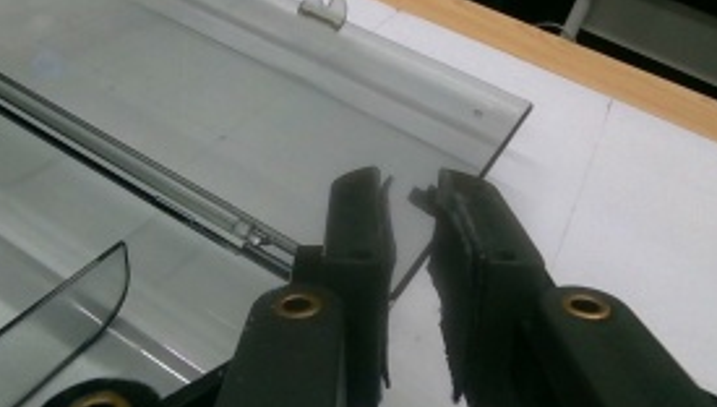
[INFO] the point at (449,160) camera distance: 21.5cm
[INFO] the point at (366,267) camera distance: 7.8cm
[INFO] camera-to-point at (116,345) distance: 13.7cm
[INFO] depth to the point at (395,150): 21.1cm
